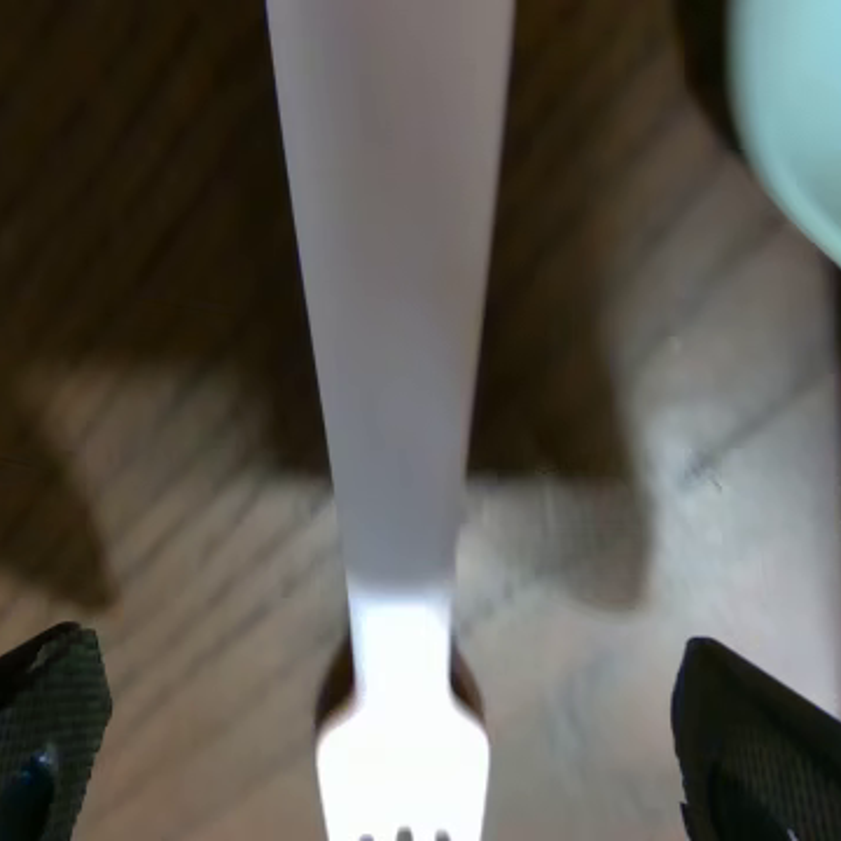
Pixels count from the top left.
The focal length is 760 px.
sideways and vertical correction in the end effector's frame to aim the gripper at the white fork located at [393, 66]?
Right by 2 millimetres, up by 72 millimetres
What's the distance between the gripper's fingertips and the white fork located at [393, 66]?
Approximately 72 millimetres
